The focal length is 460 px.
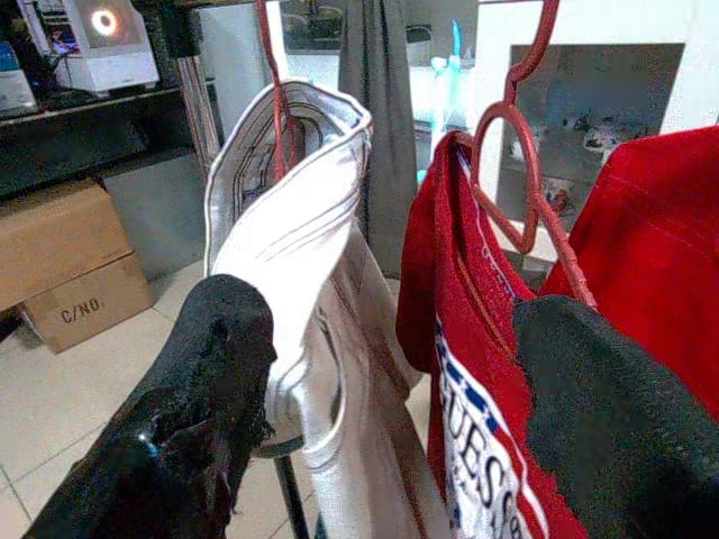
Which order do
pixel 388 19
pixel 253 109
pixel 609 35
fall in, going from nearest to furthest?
pixel 253 109
pixel 609 35
pixel 388 19

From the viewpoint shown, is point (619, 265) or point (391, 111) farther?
point (391, 111)

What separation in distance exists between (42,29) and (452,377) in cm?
154.3

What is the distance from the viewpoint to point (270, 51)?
28.8 centimetres

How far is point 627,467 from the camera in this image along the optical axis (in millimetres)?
66

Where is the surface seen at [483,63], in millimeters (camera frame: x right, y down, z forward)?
(232, -354, 809)

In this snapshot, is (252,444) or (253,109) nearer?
(252,444)

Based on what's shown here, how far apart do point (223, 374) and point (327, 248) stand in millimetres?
166

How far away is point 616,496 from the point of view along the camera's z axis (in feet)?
0.22

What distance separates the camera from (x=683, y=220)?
0.25m

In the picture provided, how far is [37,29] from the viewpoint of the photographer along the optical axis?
4.231ft

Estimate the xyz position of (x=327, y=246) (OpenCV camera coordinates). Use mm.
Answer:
(-14, -8, 237)

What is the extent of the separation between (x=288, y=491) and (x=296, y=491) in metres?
0.01

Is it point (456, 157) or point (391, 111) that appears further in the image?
point (391, 111)

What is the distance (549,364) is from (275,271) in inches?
6.26

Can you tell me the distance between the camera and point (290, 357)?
0.21 metres

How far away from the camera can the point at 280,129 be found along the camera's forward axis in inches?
12.81

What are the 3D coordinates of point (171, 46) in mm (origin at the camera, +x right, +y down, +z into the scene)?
(-139, -164, 347)

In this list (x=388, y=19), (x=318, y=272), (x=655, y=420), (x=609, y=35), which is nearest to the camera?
(x=655, y=420)

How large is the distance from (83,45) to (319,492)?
148.3 cm

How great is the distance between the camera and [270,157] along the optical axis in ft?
1.28

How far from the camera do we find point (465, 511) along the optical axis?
0.31 metres

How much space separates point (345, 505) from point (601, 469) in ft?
0.66
